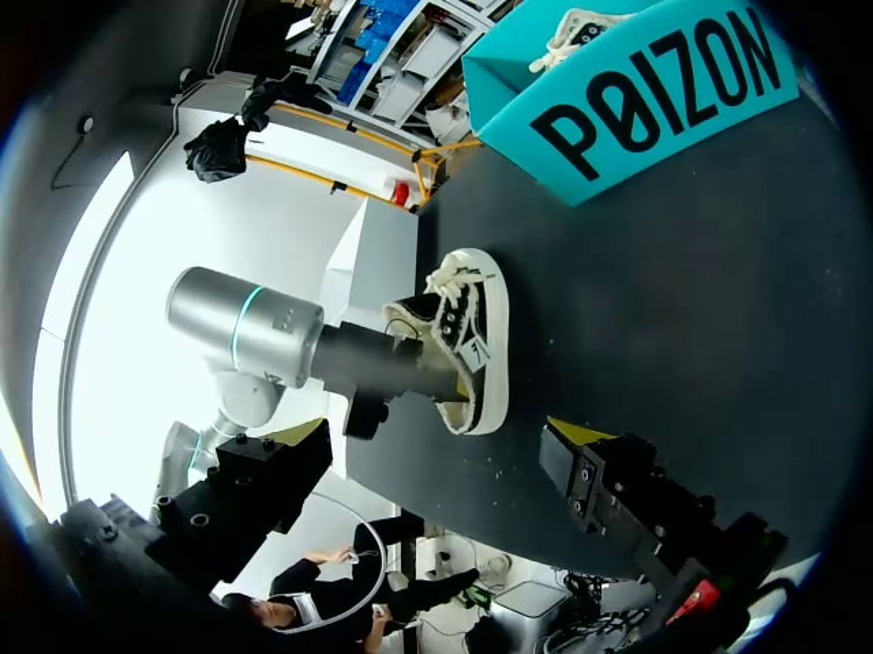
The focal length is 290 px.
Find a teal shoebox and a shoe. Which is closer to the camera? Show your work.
Teal shoebox: pixel (589, 143), depth ≈ 20.8 cm
Shoe: pixel (459, 319), depth ≈ 32.3 cm
Comparison: 20.8 < 32.3
Answer: teal shoebox
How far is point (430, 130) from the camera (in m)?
2.29
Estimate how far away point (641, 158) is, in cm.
20.5
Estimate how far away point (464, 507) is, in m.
0.34
